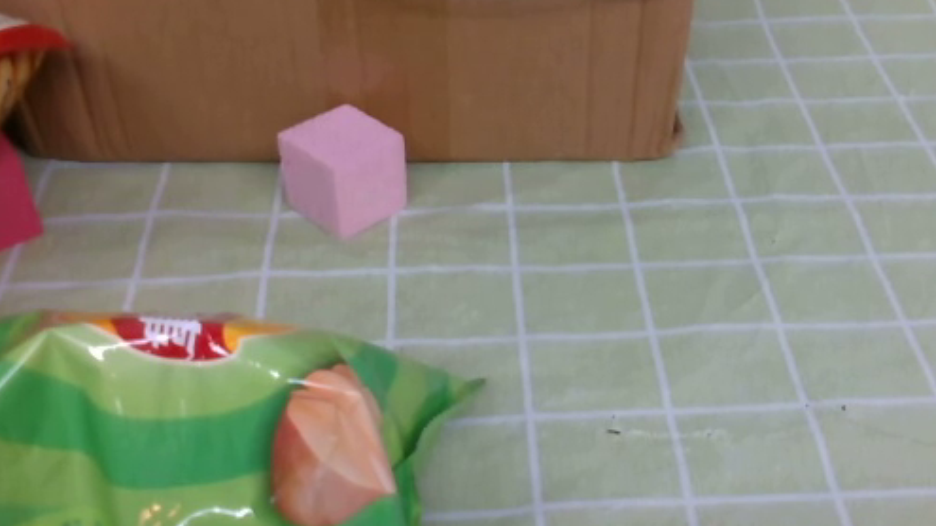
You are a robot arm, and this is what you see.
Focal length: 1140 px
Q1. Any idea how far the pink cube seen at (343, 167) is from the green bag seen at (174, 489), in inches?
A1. 7.2

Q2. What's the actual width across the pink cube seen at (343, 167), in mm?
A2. 55

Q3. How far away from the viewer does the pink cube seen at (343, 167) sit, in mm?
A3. 451

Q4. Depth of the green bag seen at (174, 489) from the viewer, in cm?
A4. 30.1

